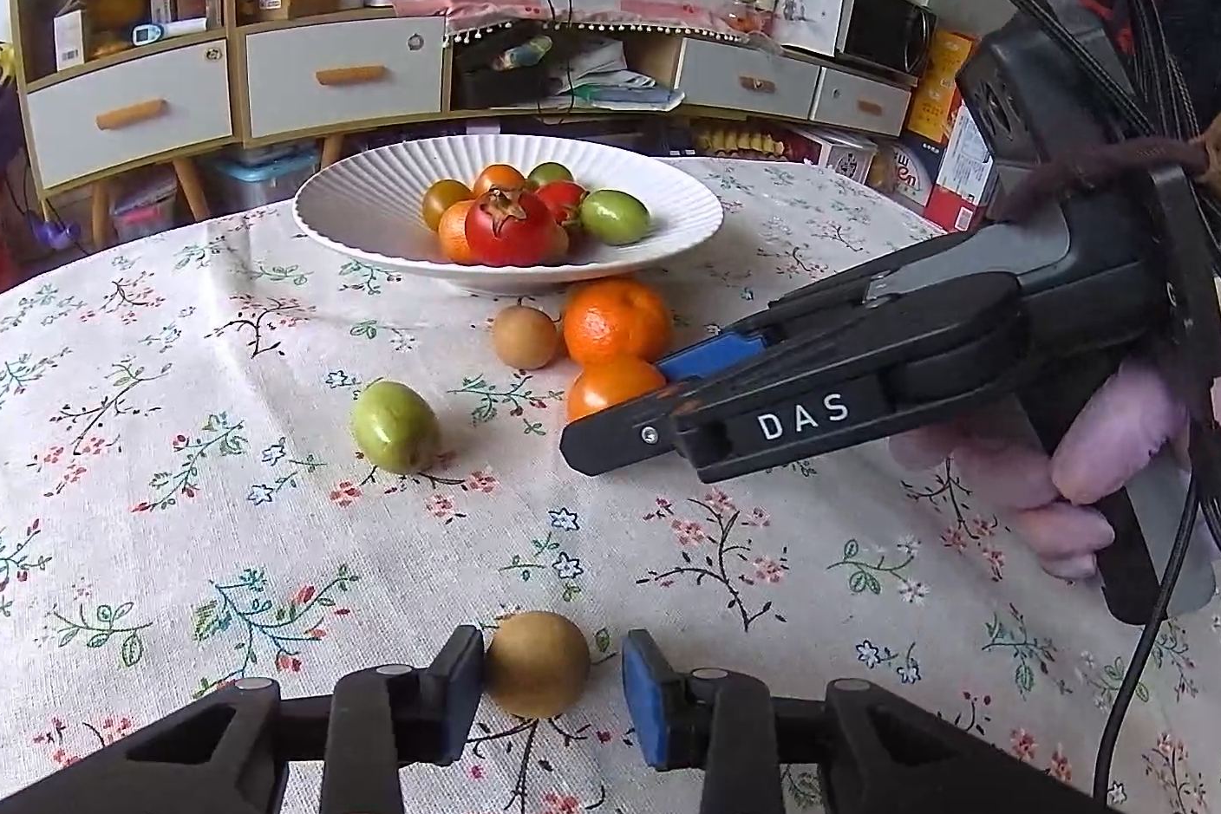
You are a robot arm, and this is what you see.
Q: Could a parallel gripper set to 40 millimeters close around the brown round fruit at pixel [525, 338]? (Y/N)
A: Y
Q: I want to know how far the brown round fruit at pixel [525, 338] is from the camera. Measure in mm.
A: 240 millimeters
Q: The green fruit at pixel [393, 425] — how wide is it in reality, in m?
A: 0.033 meters
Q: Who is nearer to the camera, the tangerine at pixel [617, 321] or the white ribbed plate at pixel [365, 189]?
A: the tangerine
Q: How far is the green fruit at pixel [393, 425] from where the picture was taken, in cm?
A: 19.3 centimeters
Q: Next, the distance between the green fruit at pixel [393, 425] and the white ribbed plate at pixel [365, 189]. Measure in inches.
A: 7.3 inches
